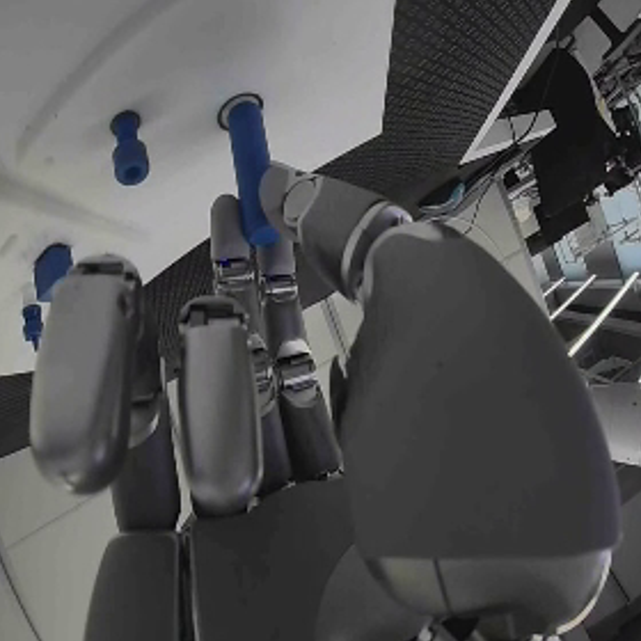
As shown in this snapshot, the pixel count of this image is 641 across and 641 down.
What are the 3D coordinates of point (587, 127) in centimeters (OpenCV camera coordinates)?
(108.4, -63.1, 85.8)

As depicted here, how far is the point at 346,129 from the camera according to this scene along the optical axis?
19.5cm

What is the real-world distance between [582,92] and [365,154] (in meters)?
1.37

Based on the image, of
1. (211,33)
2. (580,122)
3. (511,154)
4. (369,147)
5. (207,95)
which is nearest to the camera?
(211,33)

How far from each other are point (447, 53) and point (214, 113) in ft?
0.51

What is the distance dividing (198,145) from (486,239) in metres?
1.35

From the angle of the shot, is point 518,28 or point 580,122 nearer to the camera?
point 518,28

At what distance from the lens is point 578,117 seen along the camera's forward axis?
867 mm

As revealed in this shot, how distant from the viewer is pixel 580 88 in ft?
2.79

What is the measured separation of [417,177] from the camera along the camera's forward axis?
400mm

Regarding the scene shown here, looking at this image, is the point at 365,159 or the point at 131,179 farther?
the point at 365,159

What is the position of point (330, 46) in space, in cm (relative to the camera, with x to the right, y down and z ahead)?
(0.3, -10.2, 12.1)

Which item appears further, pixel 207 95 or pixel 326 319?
pixel 326 319

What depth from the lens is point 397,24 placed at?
0.13m

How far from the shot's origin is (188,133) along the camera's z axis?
4.85 inches

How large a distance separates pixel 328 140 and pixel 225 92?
0.10 m

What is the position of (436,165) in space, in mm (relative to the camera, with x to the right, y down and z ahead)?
(161, -174, 391)

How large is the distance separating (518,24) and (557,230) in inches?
92.81

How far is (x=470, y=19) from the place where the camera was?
13.8cm

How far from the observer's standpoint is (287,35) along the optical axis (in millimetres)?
105

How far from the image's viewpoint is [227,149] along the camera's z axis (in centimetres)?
14.9

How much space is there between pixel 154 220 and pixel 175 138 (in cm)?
6.5

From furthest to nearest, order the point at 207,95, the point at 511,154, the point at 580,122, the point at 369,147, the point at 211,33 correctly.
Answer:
the point at 580,122, the point at 511,154, the point at 369,147, the point at 207,95, the point at 211,33
